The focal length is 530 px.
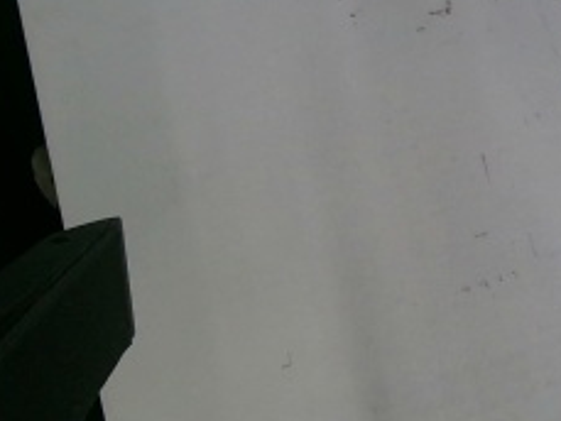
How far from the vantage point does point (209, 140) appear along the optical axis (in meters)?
0.309

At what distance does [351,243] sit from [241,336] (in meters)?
0.079

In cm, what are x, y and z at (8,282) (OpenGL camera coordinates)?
(-3.7, -1.0, -7.6)

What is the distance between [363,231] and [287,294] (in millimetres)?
55

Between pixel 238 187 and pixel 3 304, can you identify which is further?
pixel 238 187

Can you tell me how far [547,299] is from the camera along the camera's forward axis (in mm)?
289

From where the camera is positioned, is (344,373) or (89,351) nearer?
(89,351)

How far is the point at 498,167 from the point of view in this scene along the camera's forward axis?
11.76 inches

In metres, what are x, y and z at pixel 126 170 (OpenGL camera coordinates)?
(-0.086, 0.023, -0.309)

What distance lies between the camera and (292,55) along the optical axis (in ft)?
1.025

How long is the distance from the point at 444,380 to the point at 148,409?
0.162m

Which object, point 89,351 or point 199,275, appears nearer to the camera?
point 89,351

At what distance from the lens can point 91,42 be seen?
12.56 inches

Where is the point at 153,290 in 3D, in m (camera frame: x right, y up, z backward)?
(-0.069, -0.044, -0.301)

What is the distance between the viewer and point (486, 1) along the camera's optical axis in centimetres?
31.1

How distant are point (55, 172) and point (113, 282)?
9.53 inches

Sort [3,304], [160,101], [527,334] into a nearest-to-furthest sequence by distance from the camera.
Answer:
[3,304], [527,334], [160,101]

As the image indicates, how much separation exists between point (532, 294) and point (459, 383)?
0.065 m

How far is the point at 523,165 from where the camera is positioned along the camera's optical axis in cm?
29.8

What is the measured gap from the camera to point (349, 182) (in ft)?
0.991

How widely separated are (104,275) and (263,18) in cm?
26.0

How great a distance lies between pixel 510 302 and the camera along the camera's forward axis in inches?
11.40

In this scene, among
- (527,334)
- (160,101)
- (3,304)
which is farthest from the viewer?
(160,101)
